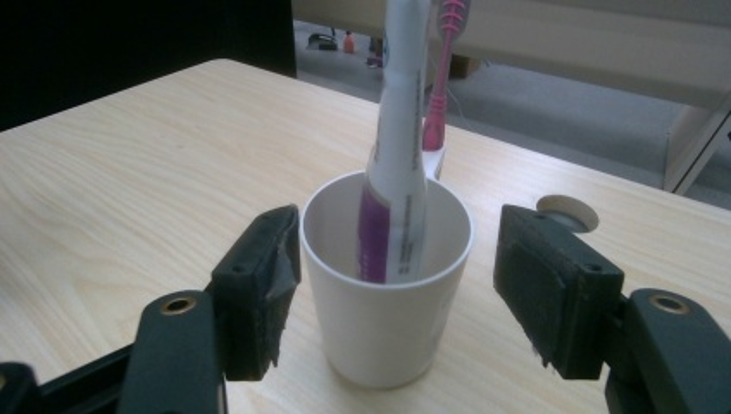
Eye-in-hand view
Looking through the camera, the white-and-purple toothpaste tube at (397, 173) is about 13 centimetres away.
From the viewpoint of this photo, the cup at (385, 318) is 15 centimetres away.
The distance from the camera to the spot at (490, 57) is 142 centimetres.
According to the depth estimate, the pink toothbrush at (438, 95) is 19 centimetres from the camera.
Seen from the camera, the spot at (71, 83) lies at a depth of 109 centimetres.
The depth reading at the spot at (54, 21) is 101 centimetres.
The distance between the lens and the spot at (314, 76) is 208 centimetres.
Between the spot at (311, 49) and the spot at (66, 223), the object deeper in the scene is the spot at (311, 49).
